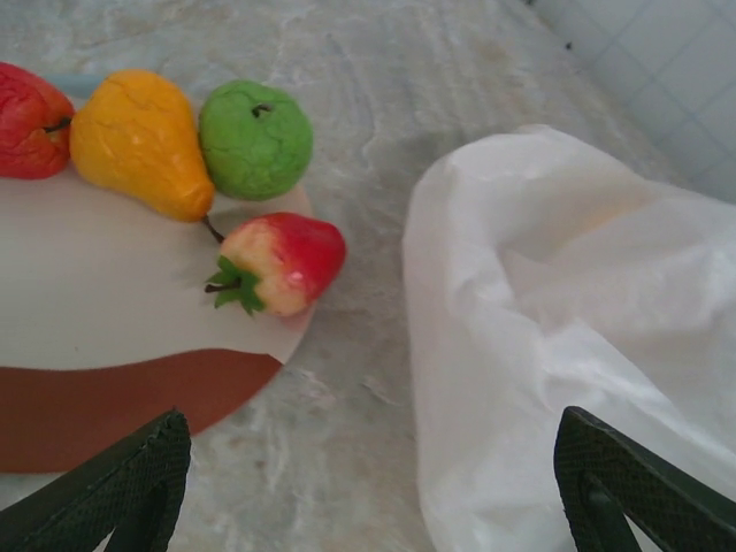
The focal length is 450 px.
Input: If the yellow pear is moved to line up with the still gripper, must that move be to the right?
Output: Yes.
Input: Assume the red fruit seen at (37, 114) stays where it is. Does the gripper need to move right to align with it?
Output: No.
